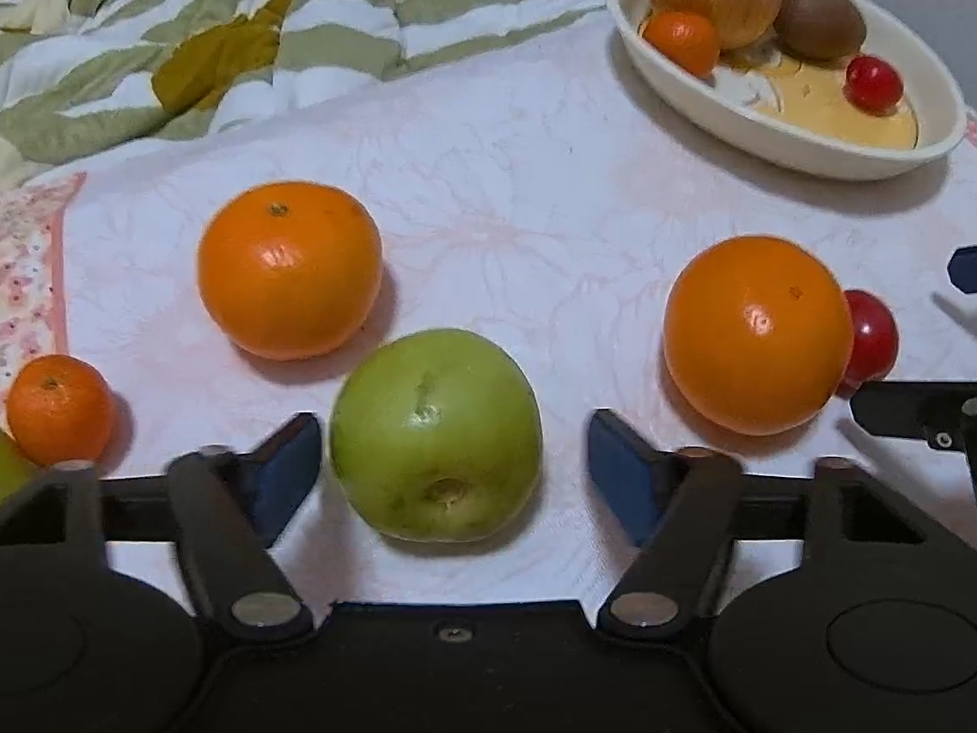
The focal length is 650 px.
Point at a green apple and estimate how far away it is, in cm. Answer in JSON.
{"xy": [434, 423], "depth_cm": 13.8}
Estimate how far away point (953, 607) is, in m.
0.049
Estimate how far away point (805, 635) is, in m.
0.052
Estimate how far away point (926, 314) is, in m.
0.208
